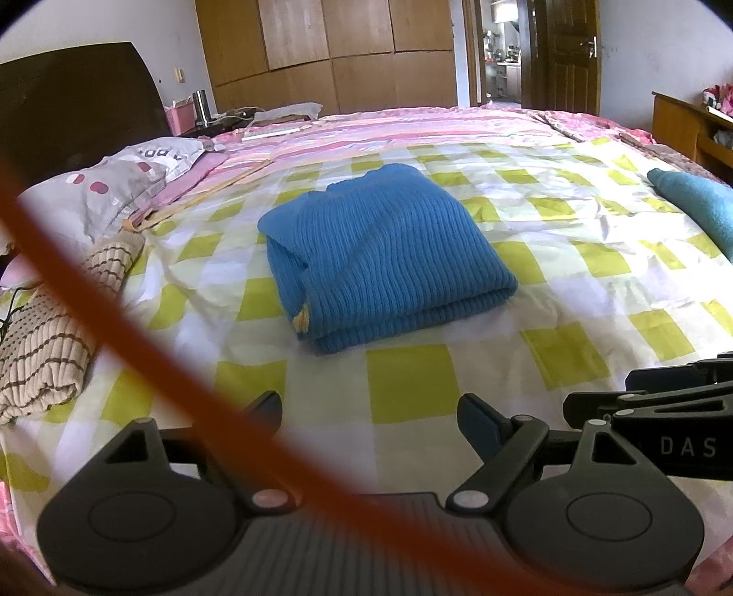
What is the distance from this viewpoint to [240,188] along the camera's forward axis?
586 mm

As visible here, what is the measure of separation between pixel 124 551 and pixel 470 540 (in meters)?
0.060

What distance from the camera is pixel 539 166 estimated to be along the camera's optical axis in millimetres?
497

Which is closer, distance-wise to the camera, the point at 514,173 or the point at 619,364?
the point at 619,364

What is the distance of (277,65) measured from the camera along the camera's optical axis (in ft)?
5.875

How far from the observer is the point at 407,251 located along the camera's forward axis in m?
0.248

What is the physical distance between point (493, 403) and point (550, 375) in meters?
0.047

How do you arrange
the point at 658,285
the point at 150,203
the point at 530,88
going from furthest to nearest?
the point at 530,88
the point at 150,203
the point at 658,285

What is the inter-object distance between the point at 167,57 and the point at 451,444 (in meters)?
2.208

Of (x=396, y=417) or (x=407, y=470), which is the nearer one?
(x=407, y=470)

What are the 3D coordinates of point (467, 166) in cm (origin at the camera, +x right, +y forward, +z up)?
(16.2, 50.9, 24.9)

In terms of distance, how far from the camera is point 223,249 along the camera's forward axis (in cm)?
37.3

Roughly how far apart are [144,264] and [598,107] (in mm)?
2909

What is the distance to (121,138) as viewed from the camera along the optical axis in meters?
0.885

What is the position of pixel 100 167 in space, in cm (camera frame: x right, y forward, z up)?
(-55.0, 48.7, 30.8)

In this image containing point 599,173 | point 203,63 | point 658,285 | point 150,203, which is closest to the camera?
point 658,285

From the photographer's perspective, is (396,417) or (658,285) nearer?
(396,417)

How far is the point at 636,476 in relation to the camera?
0.176ft

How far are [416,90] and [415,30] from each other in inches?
18.01

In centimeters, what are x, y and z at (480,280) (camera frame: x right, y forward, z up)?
(8.2, 24.3, 2.8)

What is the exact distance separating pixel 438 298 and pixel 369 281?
0.164ft

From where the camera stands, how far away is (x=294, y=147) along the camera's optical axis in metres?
0.831

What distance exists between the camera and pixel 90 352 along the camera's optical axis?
0.257m
